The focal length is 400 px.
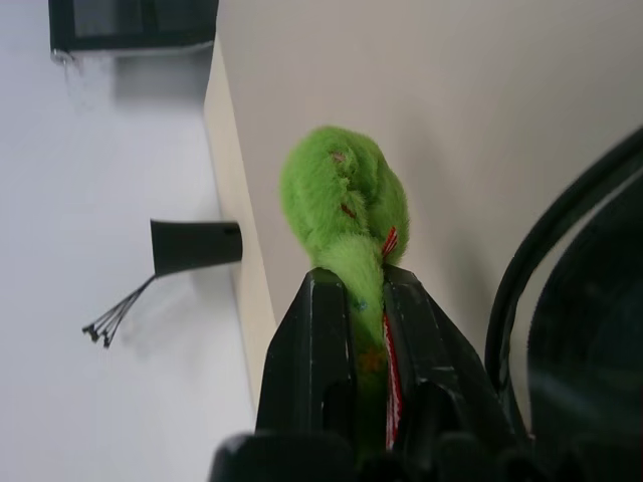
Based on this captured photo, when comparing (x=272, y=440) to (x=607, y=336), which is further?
(x=607, y=336)

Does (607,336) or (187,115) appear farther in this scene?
(187,115)

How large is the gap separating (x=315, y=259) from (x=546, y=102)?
0.10 meters

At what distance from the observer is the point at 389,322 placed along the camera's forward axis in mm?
73

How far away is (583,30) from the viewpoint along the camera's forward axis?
121mm

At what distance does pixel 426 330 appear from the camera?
2.70 inches

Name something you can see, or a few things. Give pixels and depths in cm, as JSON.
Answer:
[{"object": "green fuzzy tag", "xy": [344, 196], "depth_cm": 9.3}]

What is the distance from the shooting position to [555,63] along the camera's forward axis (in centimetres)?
13.0

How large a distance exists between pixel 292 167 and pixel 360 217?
0.02 m

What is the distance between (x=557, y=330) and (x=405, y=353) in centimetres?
7.7

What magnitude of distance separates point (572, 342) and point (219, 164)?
62.3 cm

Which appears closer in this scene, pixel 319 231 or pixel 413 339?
pixel 413 339

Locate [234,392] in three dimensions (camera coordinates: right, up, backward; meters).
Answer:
(-0.124, -0.214, -0.568)

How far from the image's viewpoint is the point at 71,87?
697 mm

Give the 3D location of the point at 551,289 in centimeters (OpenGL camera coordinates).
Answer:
(6.8, -1.4, -11.7)

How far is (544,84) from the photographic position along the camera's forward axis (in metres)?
0.13

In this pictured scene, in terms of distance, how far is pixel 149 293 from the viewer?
22.83 inches

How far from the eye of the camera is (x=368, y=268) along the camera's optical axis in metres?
0.08
